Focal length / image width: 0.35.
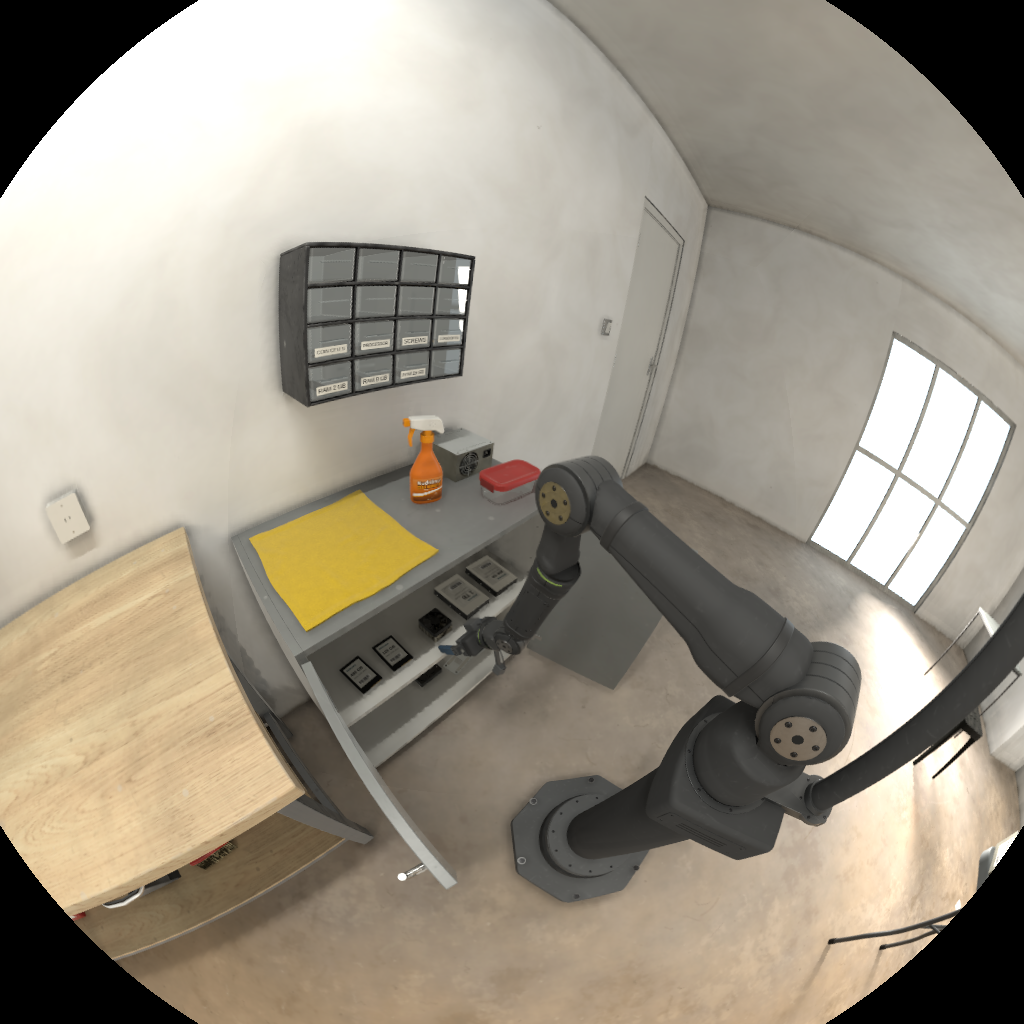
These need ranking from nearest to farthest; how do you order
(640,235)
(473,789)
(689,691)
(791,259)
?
(473,789)
(689,691)
(640,235)
(791,259)

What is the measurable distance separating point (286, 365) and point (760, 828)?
3.654 ft

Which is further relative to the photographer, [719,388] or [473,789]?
[719,388]

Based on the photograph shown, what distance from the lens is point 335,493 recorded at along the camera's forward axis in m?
0.88

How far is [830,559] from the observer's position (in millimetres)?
2425

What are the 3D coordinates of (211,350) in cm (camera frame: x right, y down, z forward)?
(-57.3, -30.8, 47.3)

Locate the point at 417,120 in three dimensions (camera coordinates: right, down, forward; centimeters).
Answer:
(-22.3, -92.4, 46.8)

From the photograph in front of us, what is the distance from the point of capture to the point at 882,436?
183.2cm

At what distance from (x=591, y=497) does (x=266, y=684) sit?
1.18 m

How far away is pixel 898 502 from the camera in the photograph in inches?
73.13

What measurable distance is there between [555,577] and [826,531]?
3392mm

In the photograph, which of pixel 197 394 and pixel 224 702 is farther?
pixel 197 394

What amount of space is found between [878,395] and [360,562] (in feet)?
11.91

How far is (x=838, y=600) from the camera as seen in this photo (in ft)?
6.41

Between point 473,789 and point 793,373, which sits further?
point 793,373

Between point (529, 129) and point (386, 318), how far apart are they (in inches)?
34.33

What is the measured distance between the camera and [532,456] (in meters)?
1.62

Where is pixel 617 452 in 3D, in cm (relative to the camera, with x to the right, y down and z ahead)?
(80.1, -45.2, 264.3)

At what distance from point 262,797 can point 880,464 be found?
3.84 m

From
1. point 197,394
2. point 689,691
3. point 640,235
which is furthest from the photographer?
point 640,235

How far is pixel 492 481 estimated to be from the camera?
0.90 m

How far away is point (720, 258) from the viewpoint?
7.117 feet

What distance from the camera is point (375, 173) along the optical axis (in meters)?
0.51
